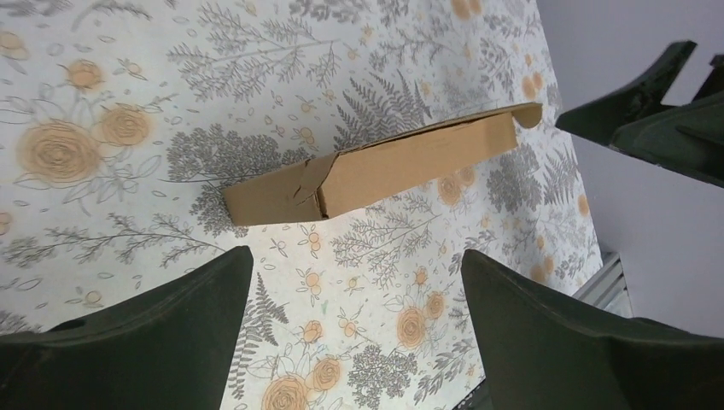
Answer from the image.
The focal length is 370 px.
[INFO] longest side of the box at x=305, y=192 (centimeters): 23.2
